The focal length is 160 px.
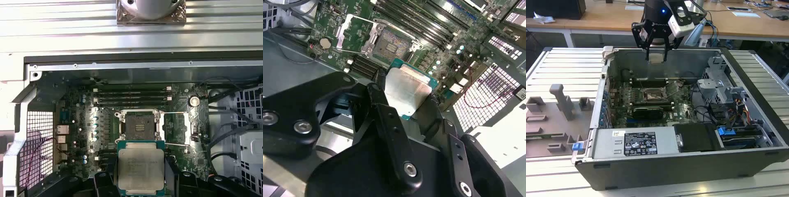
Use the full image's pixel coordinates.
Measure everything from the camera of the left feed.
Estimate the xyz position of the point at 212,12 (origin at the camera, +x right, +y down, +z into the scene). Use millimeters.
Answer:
(190, -203, 374)

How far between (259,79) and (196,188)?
0.986 ft

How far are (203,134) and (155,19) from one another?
0.272 m

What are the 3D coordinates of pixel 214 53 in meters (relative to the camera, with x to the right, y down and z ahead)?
(0.101, -0.056, 0.193)

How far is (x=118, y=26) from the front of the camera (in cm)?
38.1

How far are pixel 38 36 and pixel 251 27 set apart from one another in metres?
0.495

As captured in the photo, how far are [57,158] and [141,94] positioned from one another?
20.7 cm

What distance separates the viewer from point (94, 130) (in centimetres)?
33.6

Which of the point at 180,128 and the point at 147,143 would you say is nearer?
the point at 147,143

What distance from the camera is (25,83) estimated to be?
19.9 cm

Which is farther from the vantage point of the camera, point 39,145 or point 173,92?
point 173,92

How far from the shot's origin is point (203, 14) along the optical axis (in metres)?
0.375

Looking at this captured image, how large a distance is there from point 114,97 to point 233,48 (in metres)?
0.292

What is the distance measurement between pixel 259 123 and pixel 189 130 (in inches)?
4.68

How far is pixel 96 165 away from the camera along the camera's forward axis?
326mm

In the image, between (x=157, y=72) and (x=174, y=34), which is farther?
(x=174, y=34)

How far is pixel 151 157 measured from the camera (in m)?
0.153

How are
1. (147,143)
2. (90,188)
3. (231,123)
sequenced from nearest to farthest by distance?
(90,188) < (147,143) < (231,123)

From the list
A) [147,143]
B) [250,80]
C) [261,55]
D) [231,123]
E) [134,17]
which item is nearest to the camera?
[147,143]

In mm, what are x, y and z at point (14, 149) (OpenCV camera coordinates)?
(-141, 60, 196)

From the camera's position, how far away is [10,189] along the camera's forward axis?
0.190 meters

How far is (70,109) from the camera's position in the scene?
0.342m

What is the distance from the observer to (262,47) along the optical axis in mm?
365
